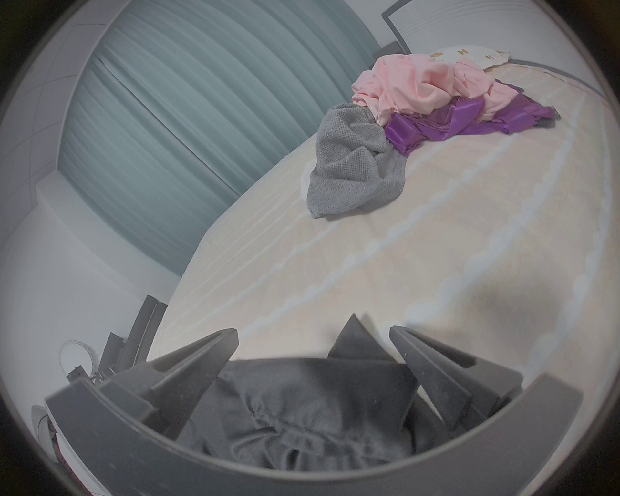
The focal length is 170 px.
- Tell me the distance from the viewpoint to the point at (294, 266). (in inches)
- 8.9 in
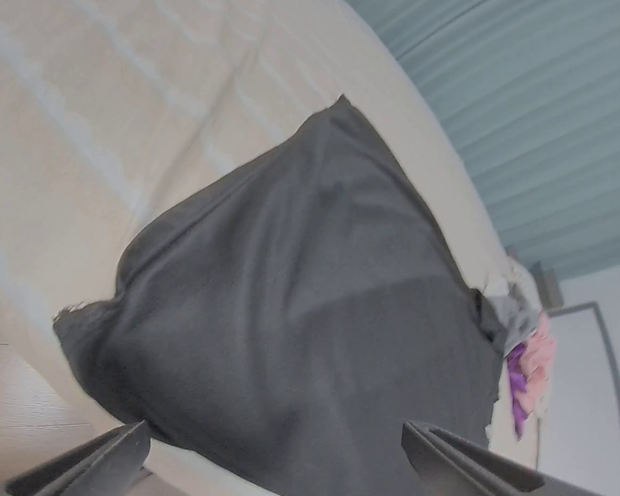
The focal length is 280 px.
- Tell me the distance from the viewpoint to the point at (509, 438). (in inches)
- 20.9 in
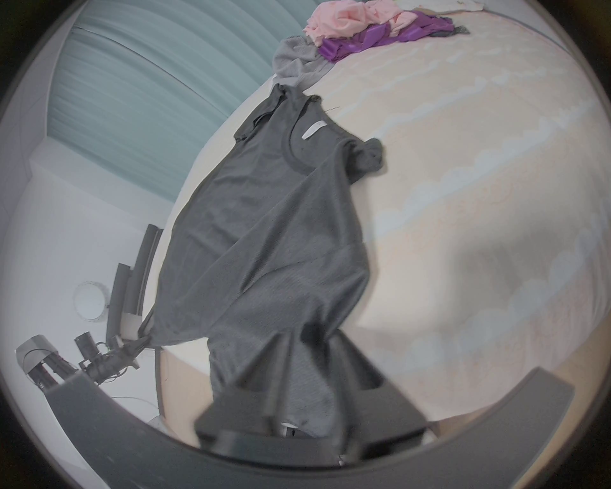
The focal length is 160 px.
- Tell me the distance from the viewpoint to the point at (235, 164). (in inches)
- 11.4 in
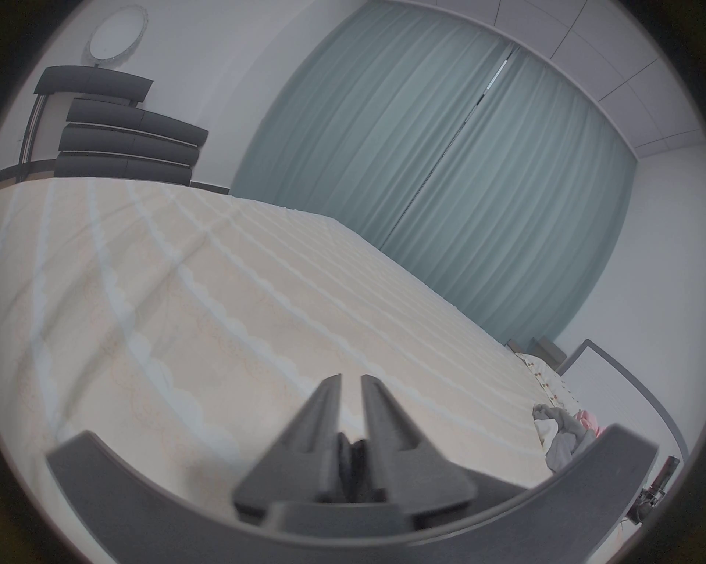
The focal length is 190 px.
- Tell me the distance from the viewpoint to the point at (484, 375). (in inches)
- 15.3 in
